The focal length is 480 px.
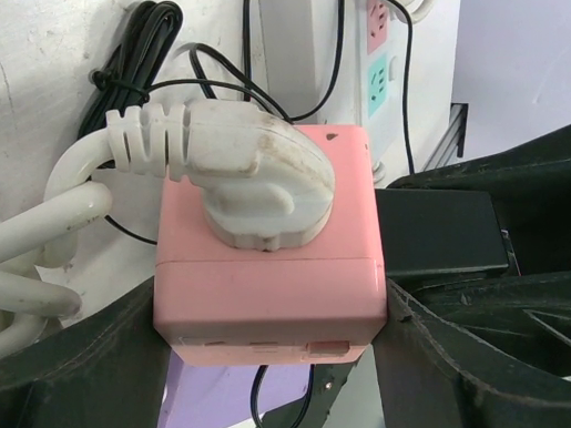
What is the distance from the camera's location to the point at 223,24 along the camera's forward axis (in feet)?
0.734

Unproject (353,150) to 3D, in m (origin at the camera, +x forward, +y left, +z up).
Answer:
(0.136, -0.019, 0.018)

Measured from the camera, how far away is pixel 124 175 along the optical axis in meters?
0.193

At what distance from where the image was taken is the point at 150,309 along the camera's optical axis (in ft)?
0.396

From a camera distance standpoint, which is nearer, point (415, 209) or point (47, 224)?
point (47, 224)

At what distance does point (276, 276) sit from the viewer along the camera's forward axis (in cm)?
11.9

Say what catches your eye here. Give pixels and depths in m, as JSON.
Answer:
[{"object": "white power strip", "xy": [381, 59], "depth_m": 0.323}, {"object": "black plug", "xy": [437, 231], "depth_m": 0.153}, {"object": "pink cube", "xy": [269, 258], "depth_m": 0.120}, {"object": "white plug", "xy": [259, 175], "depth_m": 0.107}]

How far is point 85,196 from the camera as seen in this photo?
0.108 metres

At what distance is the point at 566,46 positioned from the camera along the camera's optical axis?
24.48 inches

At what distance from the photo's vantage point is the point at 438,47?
0.539 meters

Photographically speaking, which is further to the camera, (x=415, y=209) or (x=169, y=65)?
(x=169, y=65)

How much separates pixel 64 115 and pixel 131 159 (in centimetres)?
7.7

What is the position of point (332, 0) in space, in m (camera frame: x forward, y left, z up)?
(0.245, -0.023, 0.107)

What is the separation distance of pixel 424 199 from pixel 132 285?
0.425 ft

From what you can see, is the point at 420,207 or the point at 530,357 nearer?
the point at 420,207

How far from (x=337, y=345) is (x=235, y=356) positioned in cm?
3.0

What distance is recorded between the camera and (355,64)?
28.7 centimetres

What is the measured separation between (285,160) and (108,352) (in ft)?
0.176
